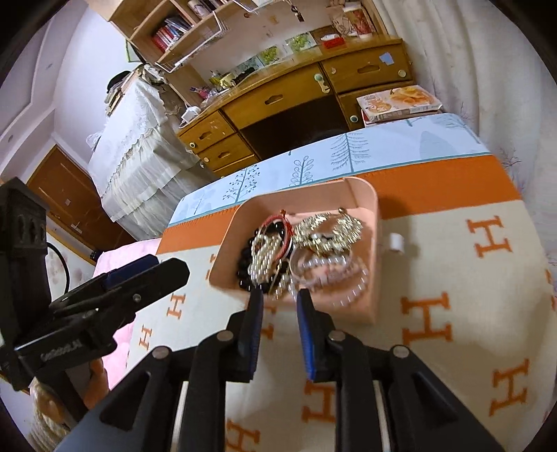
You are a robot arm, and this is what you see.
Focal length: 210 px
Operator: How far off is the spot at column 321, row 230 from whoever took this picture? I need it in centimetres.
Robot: 21.1
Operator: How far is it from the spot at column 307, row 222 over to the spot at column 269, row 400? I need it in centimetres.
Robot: 19.1
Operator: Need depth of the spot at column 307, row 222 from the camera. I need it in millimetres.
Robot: 227
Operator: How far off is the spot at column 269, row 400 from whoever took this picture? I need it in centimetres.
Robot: 16.6
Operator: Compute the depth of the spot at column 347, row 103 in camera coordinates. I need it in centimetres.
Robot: 70.4
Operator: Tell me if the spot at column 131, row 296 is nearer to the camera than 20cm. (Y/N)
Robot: Y
